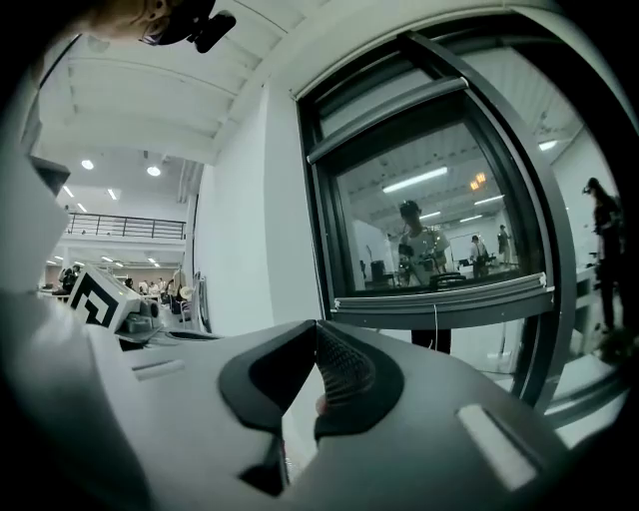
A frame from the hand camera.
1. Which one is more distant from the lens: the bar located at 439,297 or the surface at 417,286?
the surface at 417,286
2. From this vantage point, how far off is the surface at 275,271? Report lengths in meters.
~0.49 m
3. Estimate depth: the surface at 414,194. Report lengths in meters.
~0.49 m
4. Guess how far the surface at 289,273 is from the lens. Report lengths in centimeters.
~53 cm
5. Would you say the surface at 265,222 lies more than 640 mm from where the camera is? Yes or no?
no
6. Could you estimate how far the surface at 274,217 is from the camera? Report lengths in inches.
~21 in
